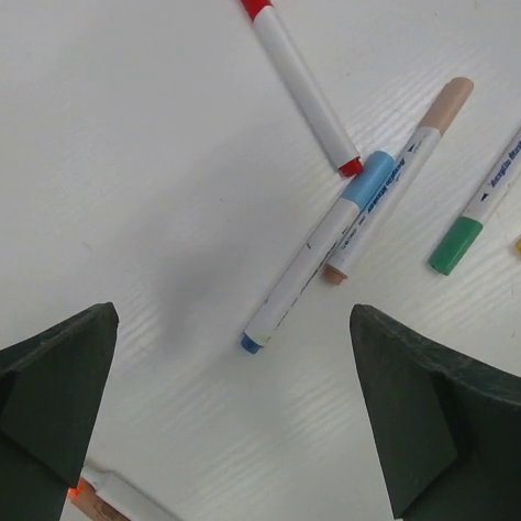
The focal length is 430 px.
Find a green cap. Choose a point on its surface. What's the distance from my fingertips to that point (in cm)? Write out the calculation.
Where the fingertips would meet: pixel (232, 310), depth: about 14.9 cm
Green cap: pixel (464, 230), depth: about 21.8 cm
Ahead = object depth - fingertip depth = 21.8 - 14.9 = 6.9 cm
Right of the fingertips: about 11.6 cm
Down from the fingertips: about -3.3 cm
Distance = sqrt(ahead^2 + right^2 + down^2) = sqrt(6.9^2 + 11.6^2 + (-3.3)^2) = 13.9 cm
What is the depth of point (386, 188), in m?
0.216
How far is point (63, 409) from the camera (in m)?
0.107
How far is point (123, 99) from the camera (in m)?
0.215
